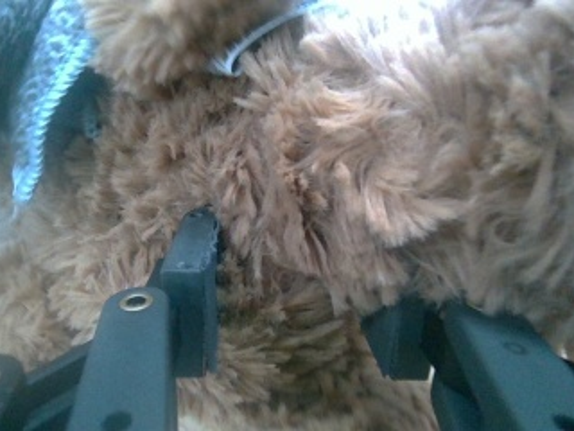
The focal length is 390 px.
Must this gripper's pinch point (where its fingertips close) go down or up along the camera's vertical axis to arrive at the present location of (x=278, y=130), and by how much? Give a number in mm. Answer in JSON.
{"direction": "up", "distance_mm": 23}

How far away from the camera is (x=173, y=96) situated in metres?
0.092

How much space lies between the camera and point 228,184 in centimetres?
8.5

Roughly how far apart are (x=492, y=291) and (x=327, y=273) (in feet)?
0.094

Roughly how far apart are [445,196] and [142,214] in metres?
0.071

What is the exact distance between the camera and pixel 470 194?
0.217 feet

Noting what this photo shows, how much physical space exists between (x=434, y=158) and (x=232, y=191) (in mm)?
41

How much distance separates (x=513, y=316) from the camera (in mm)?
69

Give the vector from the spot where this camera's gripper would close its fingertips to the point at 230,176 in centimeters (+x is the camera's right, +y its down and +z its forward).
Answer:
(-1.1, -1.5, -2.8)

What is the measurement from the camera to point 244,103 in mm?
83

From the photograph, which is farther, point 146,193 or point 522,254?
point 146,193

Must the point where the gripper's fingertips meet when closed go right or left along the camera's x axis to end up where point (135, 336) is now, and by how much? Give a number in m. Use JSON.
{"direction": "left", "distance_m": 0.022}

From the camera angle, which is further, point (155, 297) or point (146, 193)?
point (146, 193)

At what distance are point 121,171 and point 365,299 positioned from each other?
71 mm

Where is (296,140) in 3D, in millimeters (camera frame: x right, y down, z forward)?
(2, -15, 77)

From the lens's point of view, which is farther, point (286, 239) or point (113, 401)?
point (286, 239)

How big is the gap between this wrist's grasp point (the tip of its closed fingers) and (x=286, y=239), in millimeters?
33

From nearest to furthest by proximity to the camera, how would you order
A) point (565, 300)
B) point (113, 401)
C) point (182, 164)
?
point (113, 401) < point (565, 300) < point (182, 164)

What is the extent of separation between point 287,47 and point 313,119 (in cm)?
1.7

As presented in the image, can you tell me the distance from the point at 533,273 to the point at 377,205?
2.7cm

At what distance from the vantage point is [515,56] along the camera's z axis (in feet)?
0.211

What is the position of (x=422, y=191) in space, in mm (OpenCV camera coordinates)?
(23, -4, 69)

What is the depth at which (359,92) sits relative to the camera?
0.074m

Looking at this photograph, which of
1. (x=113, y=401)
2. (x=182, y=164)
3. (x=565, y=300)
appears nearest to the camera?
(x=113, y=401)

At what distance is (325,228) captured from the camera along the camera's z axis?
0.253 feet

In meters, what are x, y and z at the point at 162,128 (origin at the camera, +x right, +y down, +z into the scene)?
(-0.031, -0.021, 0.094)

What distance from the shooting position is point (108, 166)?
0.346ft
